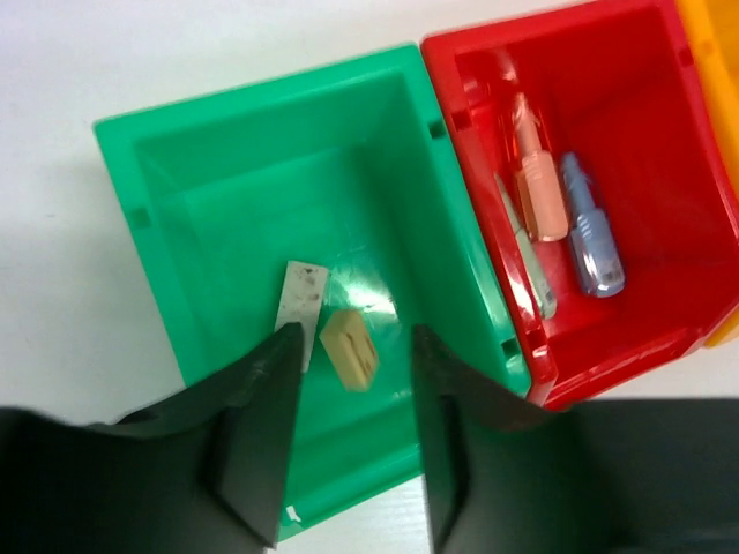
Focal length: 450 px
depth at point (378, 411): 0.236 metres.
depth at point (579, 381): 0.214 metres.
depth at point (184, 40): 0.229 metres.
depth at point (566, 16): 0.180 metres.
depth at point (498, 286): 0.173 metres.
